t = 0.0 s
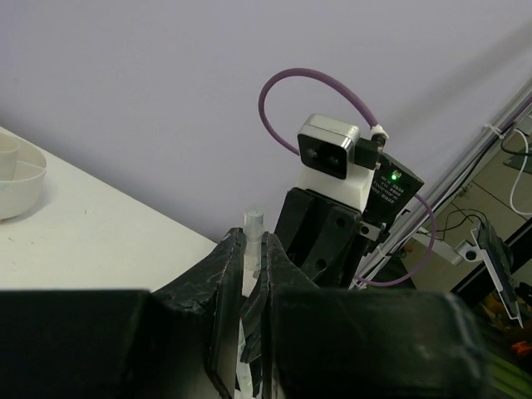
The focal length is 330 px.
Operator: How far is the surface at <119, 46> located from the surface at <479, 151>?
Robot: approx. 0.787 m
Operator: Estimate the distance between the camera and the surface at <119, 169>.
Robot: approx. 0.790 m
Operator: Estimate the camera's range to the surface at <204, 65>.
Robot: approx. 0.680 m
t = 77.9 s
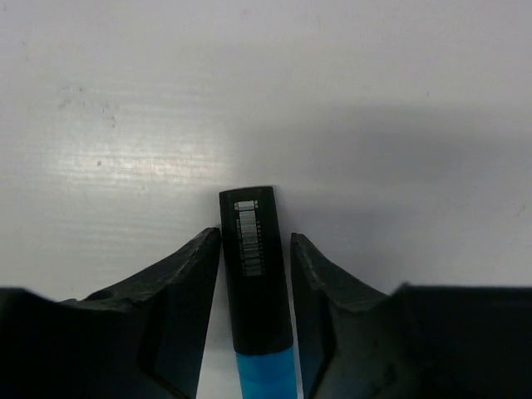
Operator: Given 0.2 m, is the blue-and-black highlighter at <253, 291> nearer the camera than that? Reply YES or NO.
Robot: YES
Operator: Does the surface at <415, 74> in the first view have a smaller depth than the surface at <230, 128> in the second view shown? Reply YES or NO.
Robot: NO
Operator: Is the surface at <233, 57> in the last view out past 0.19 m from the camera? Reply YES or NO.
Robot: NO
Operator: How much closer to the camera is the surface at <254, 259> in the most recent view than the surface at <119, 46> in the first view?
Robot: 0.543 m
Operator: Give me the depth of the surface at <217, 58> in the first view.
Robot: approx. 0.672 m
